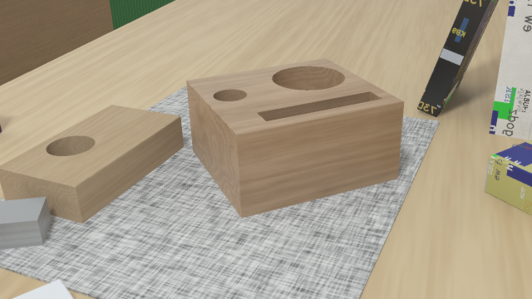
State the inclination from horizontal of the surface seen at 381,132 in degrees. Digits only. 90
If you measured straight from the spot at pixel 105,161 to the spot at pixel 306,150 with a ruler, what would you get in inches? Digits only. 4.8
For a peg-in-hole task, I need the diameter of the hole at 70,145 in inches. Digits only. 1.2
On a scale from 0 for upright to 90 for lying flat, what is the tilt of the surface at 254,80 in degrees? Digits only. 90
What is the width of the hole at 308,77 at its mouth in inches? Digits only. 2.0
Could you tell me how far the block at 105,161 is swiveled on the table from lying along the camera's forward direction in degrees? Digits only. 26
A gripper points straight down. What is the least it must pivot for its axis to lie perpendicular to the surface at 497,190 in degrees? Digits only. 90
